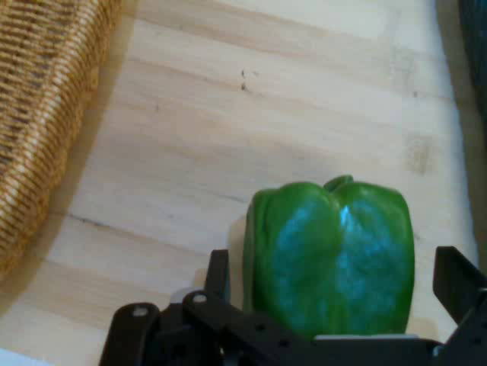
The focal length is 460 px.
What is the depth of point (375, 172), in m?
0.237
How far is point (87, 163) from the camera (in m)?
0.240
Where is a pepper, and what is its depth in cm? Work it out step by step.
Pixel: (330, 255)
Edge pixels: (243, 256), (414, 256)
Apparent size = 414 - 243 = 171 px
True size ≈ 6.7 cm
Depth = focal length · true size / apparent size = 460 · 6.7 / 171 = 18.0 cm
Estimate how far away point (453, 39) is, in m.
0.260
